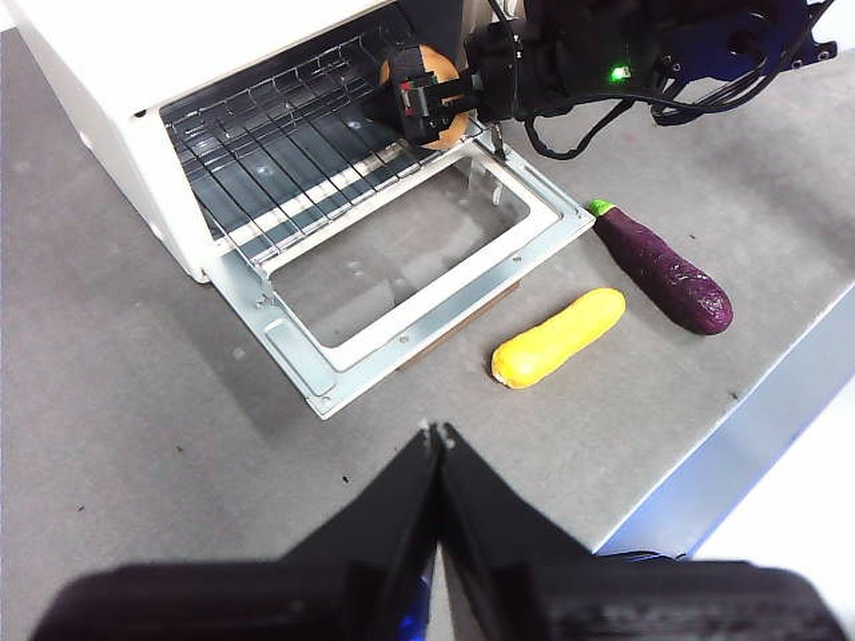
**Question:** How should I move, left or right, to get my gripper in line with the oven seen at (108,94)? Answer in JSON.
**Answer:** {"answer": "left"}

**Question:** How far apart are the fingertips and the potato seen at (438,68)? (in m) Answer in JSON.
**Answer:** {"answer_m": 0.427}

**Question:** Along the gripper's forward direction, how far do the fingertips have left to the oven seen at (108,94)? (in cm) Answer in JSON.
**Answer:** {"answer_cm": 25.9}

